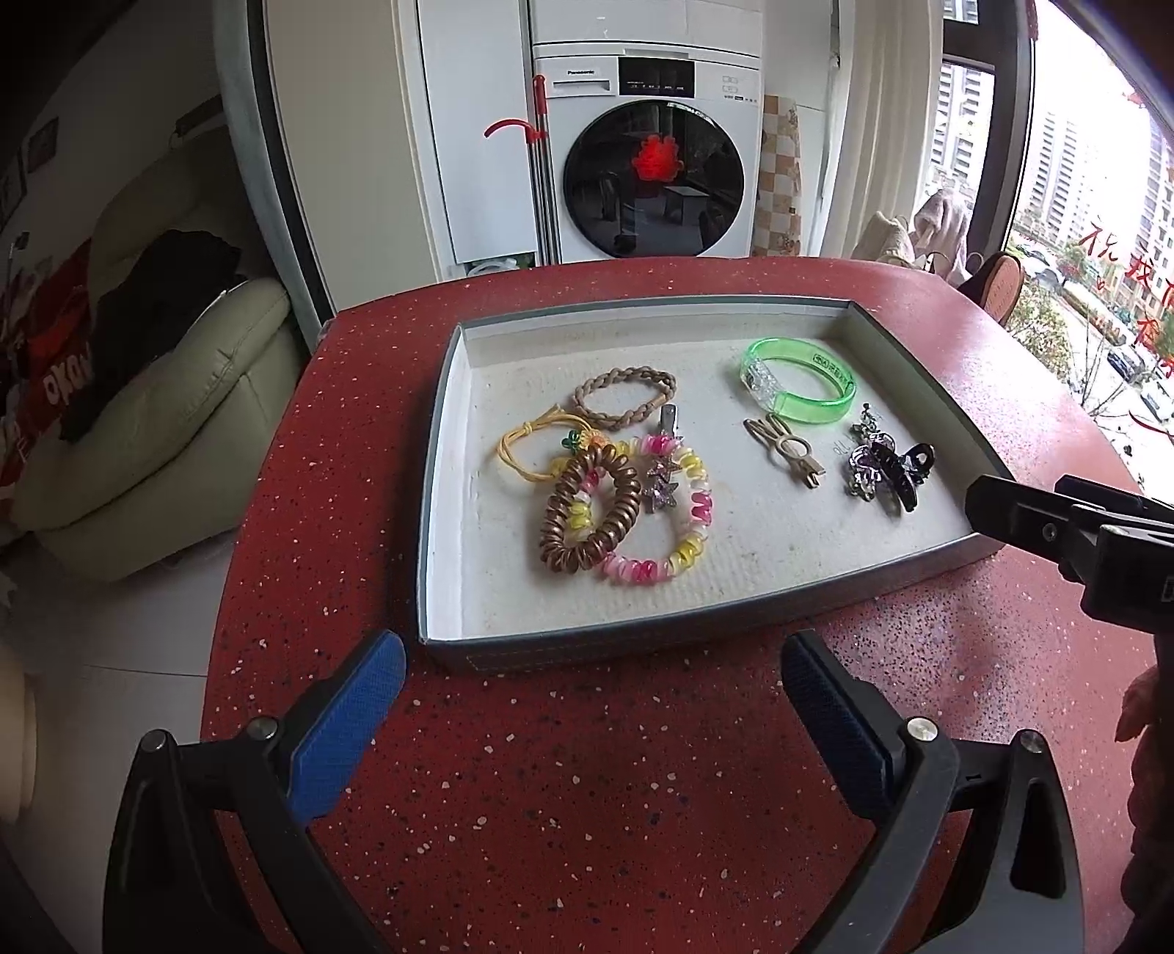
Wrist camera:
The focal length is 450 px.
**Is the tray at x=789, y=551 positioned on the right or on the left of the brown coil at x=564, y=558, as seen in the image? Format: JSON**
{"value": "right"}

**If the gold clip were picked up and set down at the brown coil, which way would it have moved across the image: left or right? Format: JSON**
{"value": "left"}

